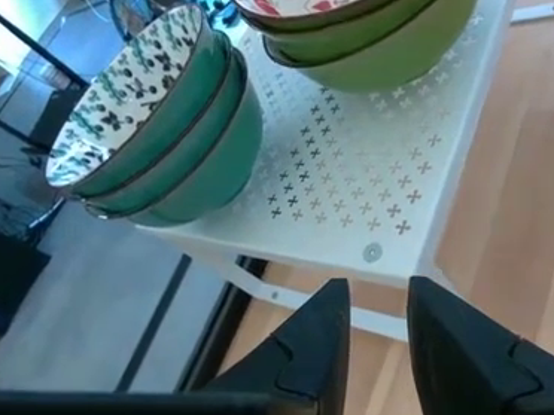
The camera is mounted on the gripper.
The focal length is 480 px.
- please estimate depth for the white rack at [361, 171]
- 24.8 cm
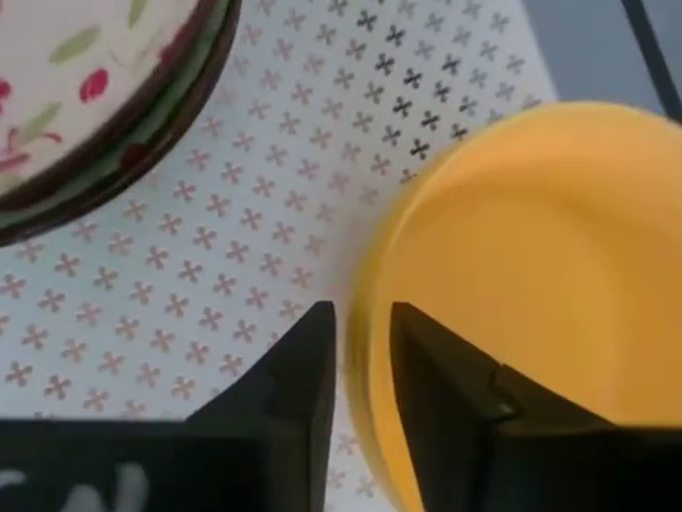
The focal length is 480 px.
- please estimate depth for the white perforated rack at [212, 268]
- 14.2 cm
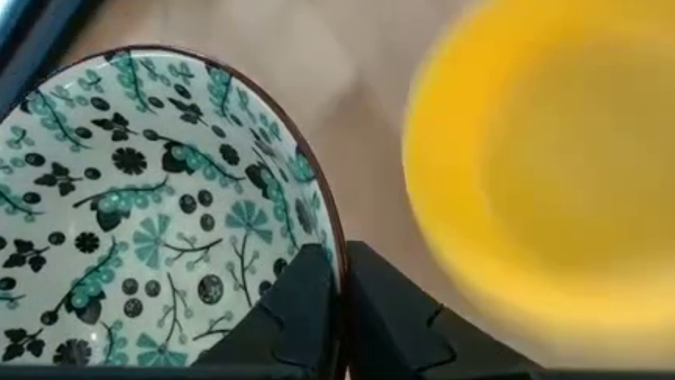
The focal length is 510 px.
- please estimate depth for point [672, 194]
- 18.8 cm
